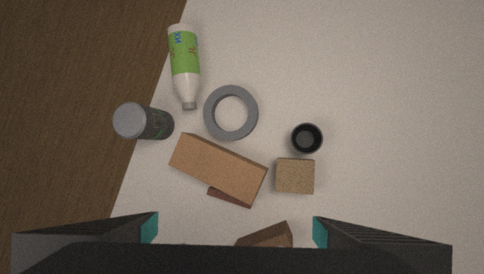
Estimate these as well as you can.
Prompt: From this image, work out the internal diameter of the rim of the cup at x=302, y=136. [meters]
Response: approximately 0.05m

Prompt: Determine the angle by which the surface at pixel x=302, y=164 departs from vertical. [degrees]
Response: approximately 90°

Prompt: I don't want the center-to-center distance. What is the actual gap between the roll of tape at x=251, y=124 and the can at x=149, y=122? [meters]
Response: approximately 0.07m

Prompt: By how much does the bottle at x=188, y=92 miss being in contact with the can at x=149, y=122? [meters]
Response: approximately 0.04m

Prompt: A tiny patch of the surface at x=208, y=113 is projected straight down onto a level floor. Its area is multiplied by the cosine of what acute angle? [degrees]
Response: approximately 0°

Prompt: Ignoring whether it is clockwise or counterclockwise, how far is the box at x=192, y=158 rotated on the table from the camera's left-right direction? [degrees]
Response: approximately 24°

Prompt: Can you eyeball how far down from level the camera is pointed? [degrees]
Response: approximately 79°

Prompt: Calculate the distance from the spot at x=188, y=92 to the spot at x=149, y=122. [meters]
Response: approximately 0.10m

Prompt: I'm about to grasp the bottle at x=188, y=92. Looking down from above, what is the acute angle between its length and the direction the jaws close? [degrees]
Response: approximately 82°

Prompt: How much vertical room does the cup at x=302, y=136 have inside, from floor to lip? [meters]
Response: approximately 0.05m

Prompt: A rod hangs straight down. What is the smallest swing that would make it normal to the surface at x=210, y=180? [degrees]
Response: approximately 0°

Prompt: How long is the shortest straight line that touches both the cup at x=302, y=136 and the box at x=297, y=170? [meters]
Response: approximately 0.01m

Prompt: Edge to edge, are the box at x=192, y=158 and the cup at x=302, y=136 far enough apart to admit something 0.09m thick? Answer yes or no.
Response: no

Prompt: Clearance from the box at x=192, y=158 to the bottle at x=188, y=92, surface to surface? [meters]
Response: approximately 0.05m

